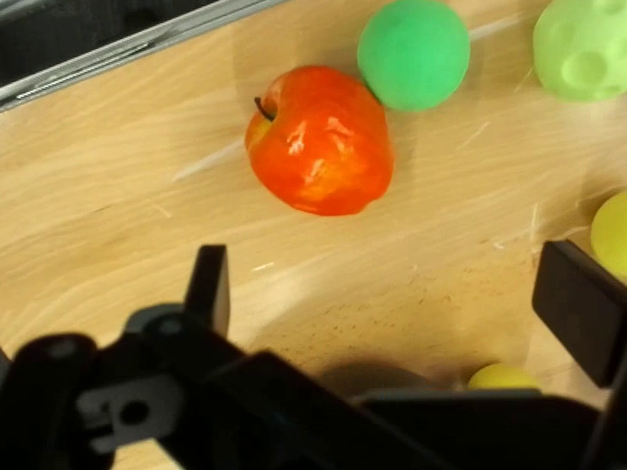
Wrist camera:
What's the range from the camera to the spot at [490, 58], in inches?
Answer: 13.8 inches
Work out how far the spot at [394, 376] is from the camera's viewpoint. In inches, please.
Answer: 17.2 inches
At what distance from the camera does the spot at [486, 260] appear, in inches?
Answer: 16.0 inches
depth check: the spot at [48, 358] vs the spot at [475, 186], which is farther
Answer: the spot at [475, 186]
